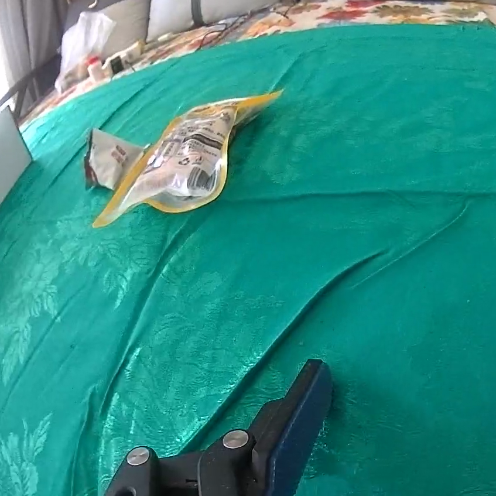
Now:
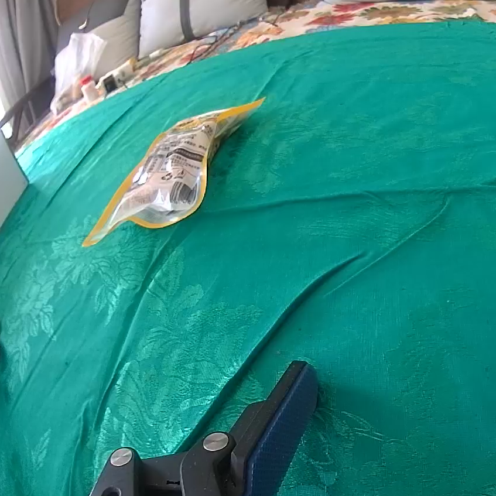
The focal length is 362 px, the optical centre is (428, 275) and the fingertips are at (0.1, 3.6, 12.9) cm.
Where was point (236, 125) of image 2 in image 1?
[254, 114]
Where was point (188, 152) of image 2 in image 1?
[206, 138]
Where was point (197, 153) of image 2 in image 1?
[215, 140]
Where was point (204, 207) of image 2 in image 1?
[223, 195]
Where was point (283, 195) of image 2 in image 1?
[303, 188]
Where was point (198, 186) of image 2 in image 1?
[217, 173]
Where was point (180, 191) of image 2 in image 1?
[198, 177]
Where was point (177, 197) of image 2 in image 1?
[195, 183]
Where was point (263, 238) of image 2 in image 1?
[284, 229]
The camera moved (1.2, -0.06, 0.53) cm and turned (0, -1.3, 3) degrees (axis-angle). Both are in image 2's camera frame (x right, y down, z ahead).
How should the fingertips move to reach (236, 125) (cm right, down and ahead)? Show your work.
Same point in image 1: (254, 114)
Lens distortion: too large to triangulate
Depth by eye ≈ 21.8 cm
Right of the camera ≈ -13.9 cm
Down from the camera ≈ -10.8 cm
From the fingertips = (right, down, depth) - fingertips = (-13.9, -10.8, 21.8) - (0.1, 3.6, 12.9) = (-14.0, -14.4, 8.9) cm
Would the fingertips close on that exact spot? no
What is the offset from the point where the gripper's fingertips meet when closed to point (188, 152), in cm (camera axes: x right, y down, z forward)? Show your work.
Same point in image 1: (206, 138)
Lens distortion: too large to triangulate
Depth by eye ≈ 17.7 cm
Right of the camera ≈ -14.8 cm
Down from the camera ≈ -7.6 cm
From the fingertips = (right, down, depth) - fingertips = (-14.8, -7.6, 17.7) - (0.1, 3.6, 12.9) = (-14.9, -11.2, 4.8) cm
Would the fingertips close on that exact spot? no
